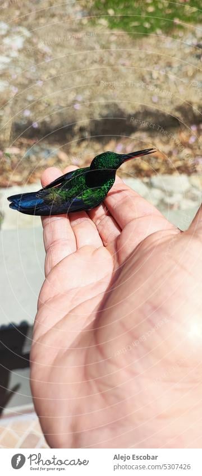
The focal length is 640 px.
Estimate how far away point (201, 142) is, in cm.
61.2
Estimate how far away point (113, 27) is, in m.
0.621
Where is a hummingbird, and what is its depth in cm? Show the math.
Location: (75, 186)
Endpoints: (13, 209), (155, 151)
Size in the image = √((155 - 13)² + (209 - 151)²) = 153 px
True size ≈ 10.0 cm
Depth = focal length × true size / size in the image = 640 × 10.0 / 153 = 41.8 cm
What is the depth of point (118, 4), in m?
0.626
